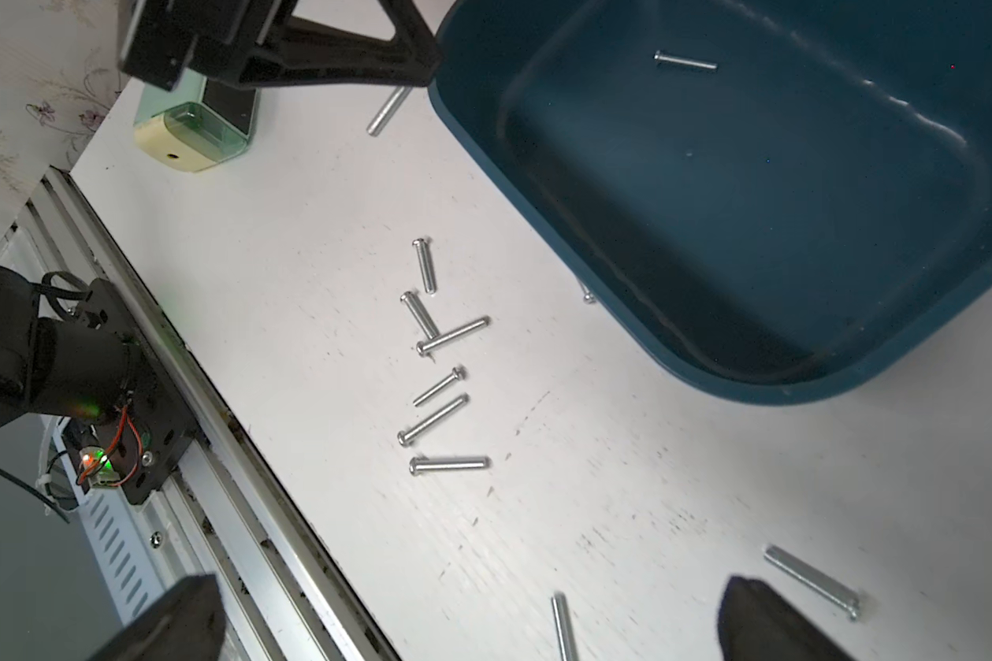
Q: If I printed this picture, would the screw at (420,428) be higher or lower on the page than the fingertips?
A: higher
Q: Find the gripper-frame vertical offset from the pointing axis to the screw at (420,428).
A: 9.9 cm down
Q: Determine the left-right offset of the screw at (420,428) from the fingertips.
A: 2.2 cm to the left
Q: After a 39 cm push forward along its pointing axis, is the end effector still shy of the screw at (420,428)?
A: no
